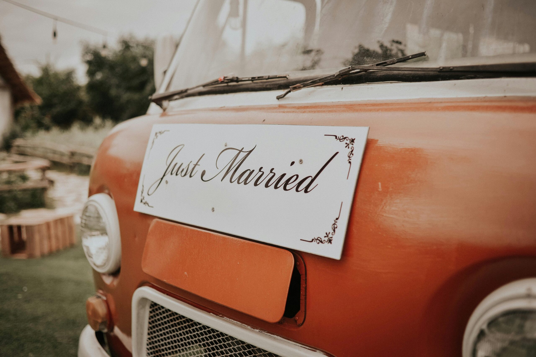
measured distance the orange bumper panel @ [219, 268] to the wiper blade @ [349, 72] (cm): 53
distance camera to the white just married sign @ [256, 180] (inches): 41
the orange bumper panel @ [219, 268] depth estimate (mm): 1038
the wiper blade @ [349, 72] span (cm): 36
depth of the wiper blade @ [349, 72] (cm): 107
